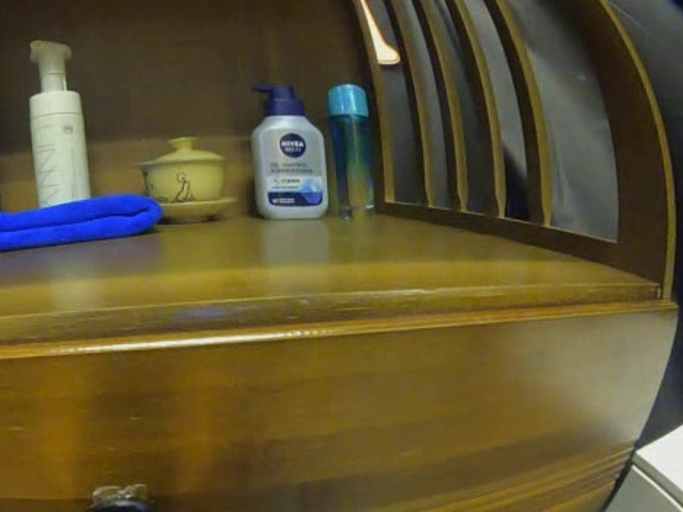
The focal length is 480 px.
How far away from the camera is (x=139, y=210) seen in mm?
299

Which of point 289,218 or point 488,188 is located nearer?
point 488,188

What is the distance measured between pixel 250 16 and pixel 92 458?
0.515m

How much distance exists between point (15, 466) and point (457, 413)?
5.87 inches

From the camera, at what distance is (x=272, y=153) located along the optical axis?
398 millimetres

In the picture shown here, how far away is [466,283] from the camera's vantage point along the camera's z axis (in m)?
0.181

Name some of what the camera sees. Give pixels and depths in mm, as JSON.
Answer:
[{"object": "countertop", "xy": [148, 296], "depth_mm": 135}, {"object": "slim teal bottle", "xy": [349, 148], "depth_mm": 426}, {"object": "folded blue cloth", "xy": [60, 222], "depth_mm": 269}, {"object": "white lotion bottle", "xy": [291, 158], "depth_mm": 402}, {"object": "white pump bottle", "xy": [56, 127], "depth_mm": 310}, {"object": "small lidded ceramic cup", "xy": [186, 177], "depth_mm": 365}]

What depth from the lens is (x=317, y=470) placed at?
0.141m

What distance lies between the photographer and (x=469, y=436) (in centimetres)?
16.3

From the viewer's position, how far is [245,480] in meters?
0.132

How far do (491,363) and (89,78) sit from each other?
0.452m

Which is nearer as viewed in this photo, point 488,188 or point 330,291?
point 330,291

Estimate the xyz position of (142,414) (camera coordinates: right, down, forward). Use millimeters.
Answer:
(-54, 51, 118)

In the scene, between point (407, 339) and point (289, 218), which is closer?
point (407, 339)

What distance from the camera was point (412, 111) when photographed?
1.443ft

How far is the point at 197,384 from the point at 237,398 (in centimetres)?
1.3

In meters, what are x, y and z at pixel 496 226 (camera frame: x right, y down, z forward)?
(0.123, -0.031, 0.356)

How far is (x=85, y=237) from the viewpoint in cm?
27.3
